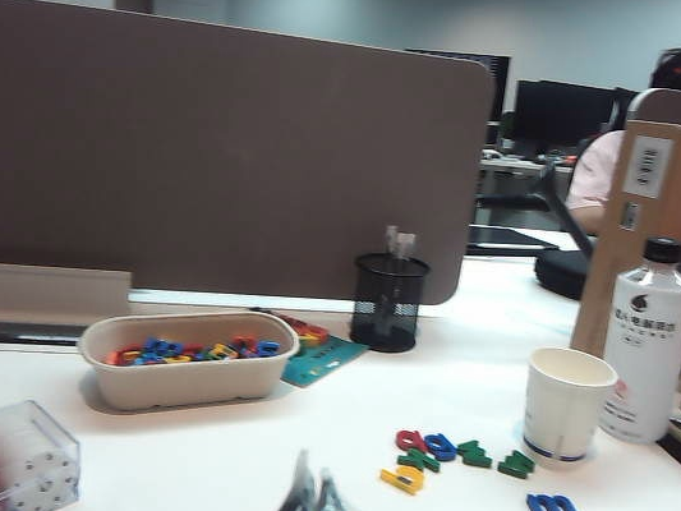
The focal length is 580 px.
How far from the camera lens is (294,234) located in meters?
0.747

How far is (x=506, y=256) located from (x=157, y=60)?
0.829m

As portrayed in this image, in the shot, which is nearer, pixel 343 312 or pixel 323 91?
pixel 323 91

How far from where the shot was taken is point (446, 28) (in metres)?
4.949

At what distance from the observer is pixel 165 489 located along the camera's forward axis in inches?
16.38

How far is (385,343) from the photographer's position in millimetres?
688

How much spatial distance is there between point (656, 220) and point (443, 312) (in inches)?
12.93

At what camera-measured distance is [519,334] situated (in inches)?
31.10

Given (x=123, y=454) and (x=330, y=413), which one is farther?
(x=330, y=413)

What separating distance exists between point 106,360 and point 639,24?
15.808 feet

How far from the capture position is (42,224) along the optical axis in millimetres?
705

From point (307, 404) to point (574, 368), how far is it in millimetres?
245

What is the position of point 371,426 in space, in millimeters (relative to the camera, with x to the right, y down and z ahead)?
(28, 154, 521)

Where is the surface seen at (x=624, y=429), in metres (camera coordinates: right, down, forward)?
(0.268, 0.165, 0.538)

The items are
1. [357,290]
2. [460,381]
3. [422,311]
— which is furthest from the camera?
[422,311]

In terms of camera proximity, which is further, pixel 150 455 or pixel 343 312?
pixel 343 312

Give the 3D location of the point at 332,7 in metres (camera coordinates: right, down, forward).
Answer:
(-0.064, -2.153, 5.080)

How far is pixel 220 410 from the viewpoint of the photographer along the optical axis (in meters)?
0.523

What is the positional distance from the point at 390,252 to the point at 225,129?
0.814ft

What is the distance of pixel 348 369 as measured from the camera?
627 mm

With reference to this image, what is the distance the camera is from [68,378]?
1.816 ft

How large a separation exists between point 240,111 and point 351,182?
157 millimetres

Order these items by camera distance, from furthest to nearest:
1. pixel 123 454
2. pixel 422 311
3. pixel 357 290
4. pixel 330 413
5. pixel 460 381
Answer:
pixel 422 311
pixel 357 290
pixel 460 381
pixel 330 413
pixel 123 454
